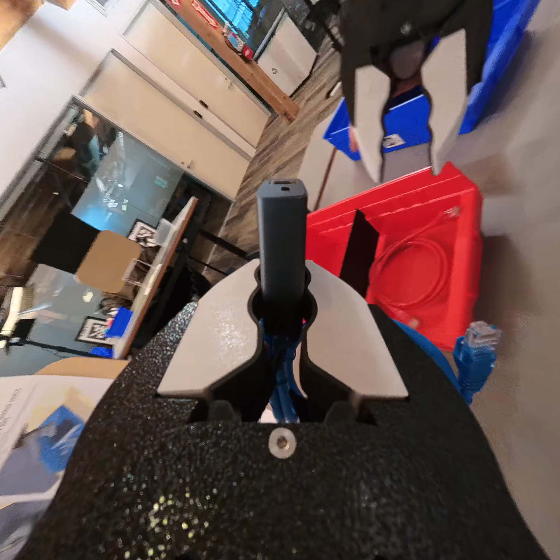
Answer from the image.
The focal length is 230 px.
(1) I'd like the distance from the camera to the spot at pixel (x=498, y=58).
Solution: 13.3 inches
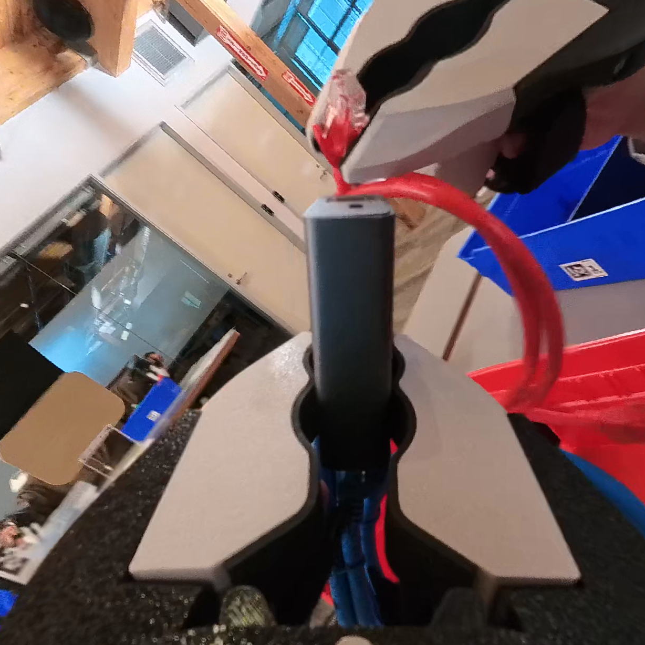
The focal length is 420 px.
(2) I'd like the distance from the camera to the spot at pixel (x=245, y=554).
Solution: 2.4 inches
